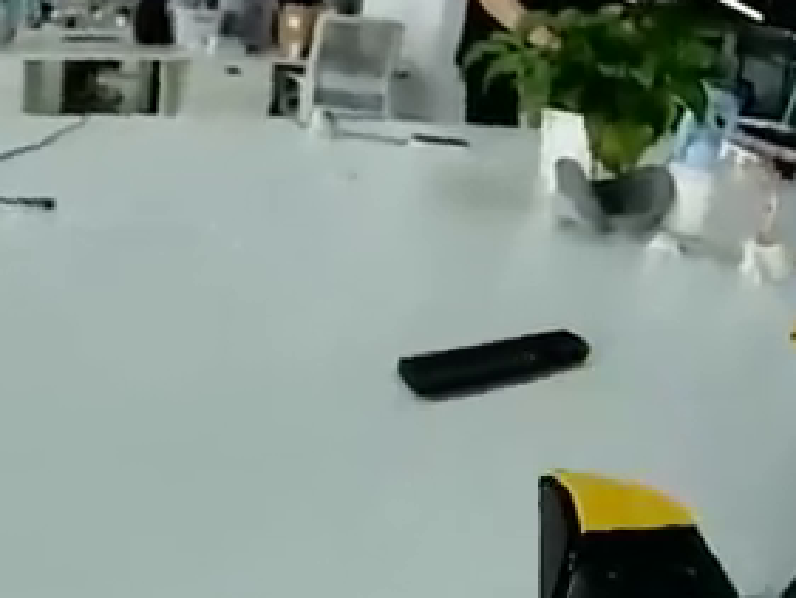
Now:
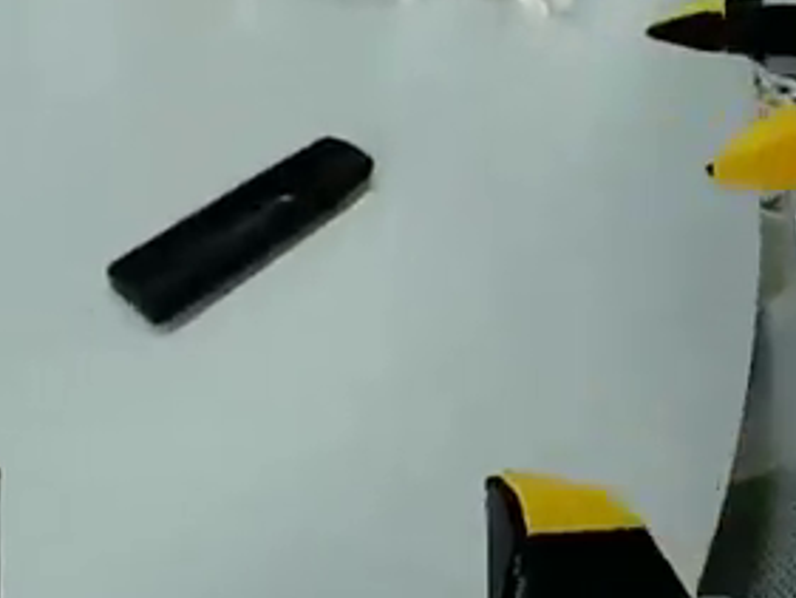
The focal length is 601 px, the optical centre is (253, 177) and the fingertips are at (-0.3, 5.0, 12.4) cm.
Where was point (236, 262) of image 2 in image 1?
[484, 378]
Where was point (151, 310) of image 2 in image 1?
[421, 390]
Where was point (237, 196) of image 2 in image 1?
[494, 346]
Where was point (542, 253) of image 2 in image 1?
[696, 428]
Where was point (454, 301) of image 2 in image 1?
[624, 438]
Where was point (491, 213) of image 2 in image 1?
[668, 399]
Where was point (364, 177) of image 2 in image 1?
[583, 357]
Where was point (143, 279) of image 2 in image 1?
[420, 371]
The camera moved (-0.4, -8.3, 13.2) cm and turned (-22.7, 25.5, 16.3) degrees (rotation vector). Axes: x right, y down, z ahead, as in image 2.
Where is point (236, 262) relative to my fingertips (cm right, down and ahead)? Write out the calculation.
Match in image 1: (484, 378)
Lens distortion: too large to triangulate
Estimated depth ~ 26.8 cm
Right of the camera = (x - centre x) * depth / focal length = (236 - 253) * 26.8 / 601 = -0.8 cm
Down from the camera = (y - centre y) * depth / focal length = (262 - 177) * 26.8 / 601 = 3.8 cm
From the fingertips = (right, down, depth) - fingertips = (-0.8, 3.8, 26.8) - (-0.3, 5.0, 12.4) = (-0.5, -1.2, 14.4) cm
Is that point where the fingertips would close? no
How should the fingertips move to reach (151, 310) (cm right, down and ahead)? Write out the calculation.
Match in image 1: (421, 390)
Lens distortion: large, but it has little effect on this depth
Corrected for the turn = (421, 390) rotated by (22.7, -25.5, -16.3) degrees = (163, 127)
Disparity in y = 127 - 310 = -183 px
Pixels from centre = 127 - 177 = -50 px
Depth = (focal length * move down - pixels from centre * move ahead) / disparity = (601 * (-8.3) - (-50) * 13.2) / (-183) = (-4988.3 - (-660)) / (-183) = -4328.3 / (-183) = 23.7 cm
Right of the camera ~ -4.1 cm
Down from the camera ~ 5.4 cm
From the fingertips = (right, down, depth) - fingertips = (-4.1, 5.4, 23.7) - (-0.3, 5.0, 12.4) = (-3.8, 0.4, 11.3) cm
Is that point where the fingertips would close? no
